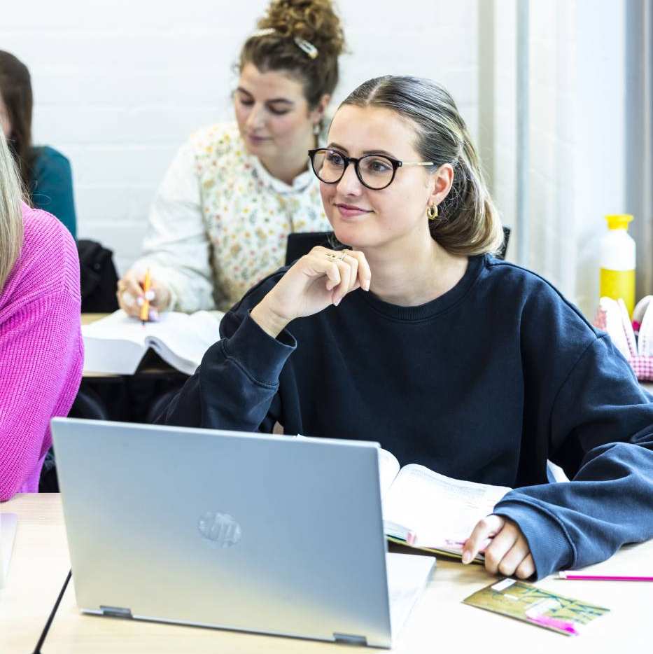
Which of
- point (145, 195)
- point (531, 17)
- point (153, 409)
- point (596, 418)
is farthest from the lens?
point (145, 195)

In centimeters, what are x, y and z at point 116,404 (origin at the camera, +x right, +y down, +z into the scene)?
(-50, 18, 251)

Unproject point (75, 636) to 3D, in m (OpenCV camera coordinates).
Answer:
(-0.26, 0.32, 1.09)

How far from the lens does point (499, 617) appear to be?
43.5 inches

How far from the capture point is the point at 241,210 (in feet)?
9.30

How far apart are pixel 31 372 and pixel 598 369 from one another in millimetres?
813

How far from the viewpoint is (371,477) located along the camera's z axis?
0.95 meters

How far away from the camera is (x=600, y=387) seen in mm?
1494

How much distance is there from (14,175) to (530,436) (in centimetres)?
89

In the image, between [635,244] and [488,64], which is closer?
[635,244]

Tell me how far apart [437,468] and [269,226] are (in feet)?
4.52

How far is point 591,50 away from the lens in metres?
2.48

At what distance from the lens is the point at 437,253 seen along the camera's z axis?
5.39ft

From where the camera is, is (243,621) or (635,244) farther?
(635,244)

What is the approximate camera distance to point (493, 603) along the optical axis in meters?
1.14

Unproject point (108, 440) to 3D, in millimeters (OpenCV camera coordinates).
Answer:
(-211, 110, 1017)

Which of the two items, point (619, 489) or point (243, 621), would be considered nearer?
point (243, 621)

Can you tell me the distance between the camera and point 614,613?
3.64 ft

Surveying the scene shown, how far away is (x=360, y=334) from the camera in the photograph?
64.5 inches

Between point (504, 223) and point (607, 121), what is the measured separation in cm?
98

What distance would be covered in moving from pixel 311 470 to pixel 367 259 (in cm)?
70

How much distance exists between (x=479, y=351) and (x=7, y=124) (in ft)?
5.44

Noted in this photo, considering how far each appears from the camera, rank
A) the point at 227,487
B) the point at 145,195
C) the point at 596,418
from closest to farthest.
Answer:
the point at 227,487 → the point at 596,418 → the point at 145,195
